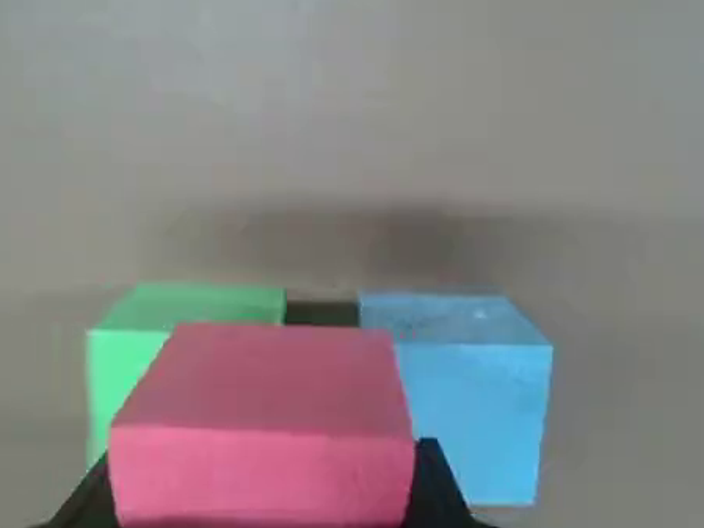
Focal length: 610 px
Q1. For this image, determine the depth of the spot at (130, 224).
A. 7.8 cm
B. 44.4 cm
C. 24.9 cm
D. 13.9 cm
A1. C.

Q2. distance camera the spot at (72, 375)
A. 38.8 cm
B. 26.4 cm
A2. B.

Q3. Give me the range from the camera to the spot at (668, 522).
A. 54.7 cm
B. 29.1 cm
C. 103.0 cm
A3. B.

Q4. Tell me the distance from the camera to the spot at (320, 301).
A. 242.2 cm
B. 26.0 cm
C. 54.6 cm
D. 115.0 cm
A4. B.

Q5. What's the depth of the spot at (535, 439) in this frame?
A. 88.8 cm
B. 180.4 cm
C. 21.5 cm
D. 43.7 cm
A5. C.

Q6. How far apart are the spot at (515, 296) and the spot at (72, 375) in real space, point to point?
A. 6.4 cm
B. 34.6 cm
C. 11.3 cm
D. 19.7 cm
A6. D.

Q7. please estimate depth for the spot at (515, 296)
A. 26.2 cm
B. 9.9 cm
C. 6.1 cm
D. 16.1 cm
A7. A.

